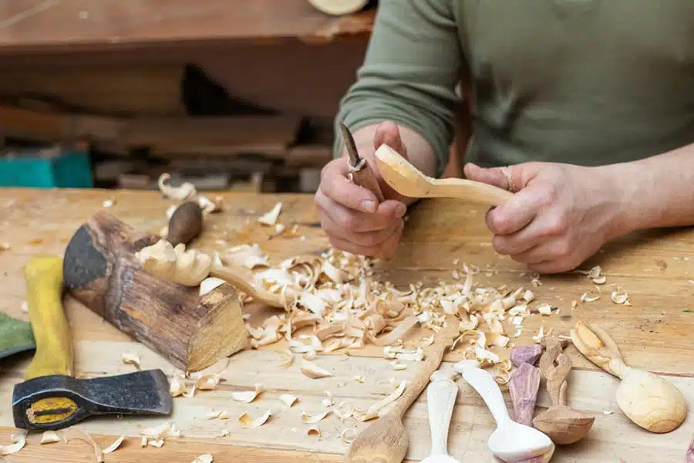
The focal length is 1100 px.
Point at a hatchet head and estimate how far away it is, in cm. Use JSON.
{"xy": [88, 399], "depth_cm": 89.8}
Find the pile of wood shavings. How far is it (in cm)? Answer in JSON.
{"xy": [385, 311], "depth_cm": 100.3}
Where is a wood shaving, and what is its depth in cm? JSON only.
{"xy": [381, 403], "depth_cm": 88.9}
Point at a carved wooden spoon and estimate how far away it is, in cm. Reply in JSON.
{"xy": [431, 185], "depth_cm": 93.8}
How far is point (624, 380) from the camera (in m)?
0.86
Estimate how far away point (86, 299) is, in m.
1.05
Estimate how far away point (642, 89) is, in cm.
113.4
